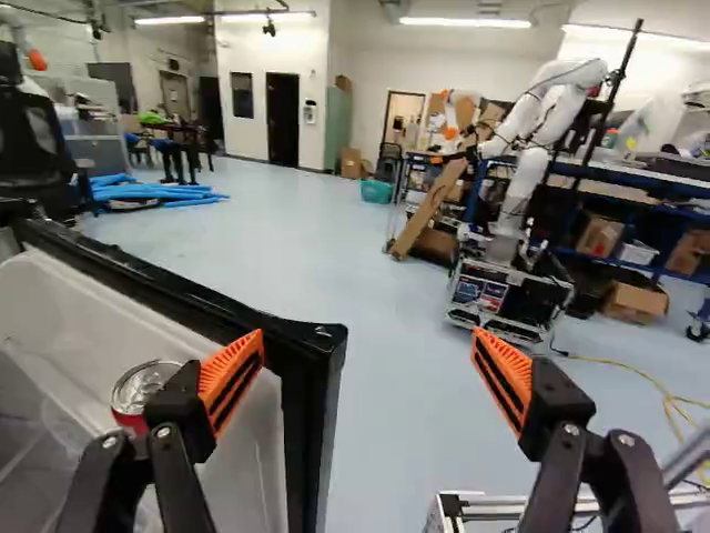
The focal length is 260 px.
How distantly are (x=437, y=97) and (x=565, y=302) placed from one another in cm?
625.7

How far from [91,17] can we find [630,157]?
925.2 centimetres

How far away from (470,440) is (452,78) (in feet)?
23.455

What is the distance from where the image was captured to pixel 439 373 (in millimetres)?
1276

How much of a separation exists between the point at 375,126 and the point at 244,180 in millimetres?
3829

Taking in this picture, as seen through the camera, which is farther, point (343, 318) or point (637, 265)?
point (637, 265)

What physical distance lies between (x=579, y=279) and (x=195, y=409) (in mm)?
2490

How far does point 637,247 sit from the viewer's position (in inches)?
72.01

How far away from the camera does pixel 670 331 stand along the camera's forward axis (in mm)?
1894

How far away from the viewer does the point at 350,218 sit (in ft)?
11.207

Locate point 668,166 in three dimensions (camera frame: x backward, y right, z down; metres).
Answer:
(-1.715, 2.041, -0.756)

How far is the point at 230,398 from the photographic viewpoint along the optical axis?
0.139 metres

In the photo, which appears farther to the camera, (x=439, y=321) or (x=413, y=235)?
(x=413, y=235)

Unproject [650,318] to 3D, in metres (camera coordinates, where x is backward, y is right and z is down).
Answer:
(-1.921, 2.118, 0.300)

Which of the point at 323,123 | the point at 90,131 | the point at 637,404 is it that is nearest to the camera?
the point at 637,404

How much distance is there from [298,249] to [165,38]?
8064mm

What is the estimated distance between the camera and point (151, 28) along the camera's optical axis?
591.5cm

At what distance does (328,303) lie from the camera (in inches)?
64.14

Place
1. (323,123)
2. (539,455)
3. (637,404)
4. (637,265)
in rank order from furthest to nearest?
(323,123) > (637,265) > (637,404) > (539,455)

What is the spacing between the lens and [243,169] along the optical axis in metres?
5.675

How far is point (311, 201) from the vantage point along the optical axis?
393.9 cm

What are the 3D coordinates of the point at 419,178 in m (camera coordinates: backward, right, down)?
(-4.650, 0.943, -1.751)
